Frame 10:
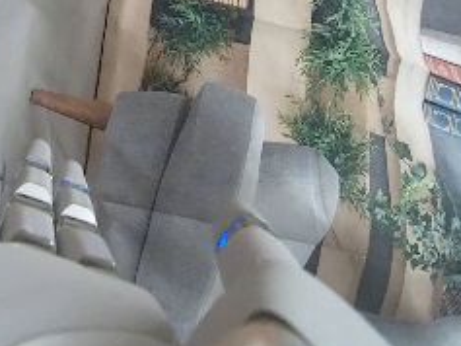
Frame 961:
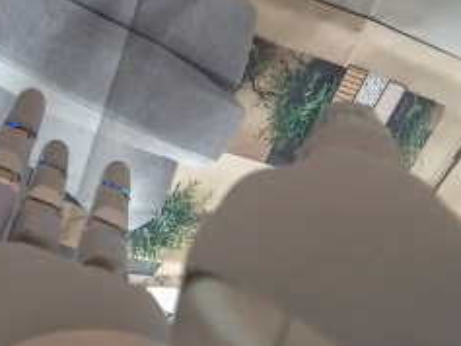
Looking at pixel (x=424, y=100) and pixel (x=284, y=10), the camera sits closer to pixel (x=284, y=10).
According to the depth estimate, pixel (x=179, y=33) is 47.0 centimeters from the camera.
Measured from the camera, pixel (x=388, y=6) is 52.7 centimeters away.
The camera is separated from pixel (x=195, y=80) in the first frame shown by 51.3 centimeters.
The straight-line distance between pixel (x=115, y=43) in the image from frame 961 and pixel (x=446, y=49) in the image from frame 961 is 37.8 centimeters.
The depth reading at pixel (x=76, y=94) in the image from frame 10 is 49.0 centimeters.
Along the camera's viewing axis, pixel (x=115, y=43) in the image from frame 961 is 45.7 centimeters out.
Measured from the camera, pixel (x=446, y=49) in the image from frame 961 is 58.5 centimeters away.
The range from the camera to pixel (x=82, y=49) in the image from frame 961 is 44.9 centimeters.
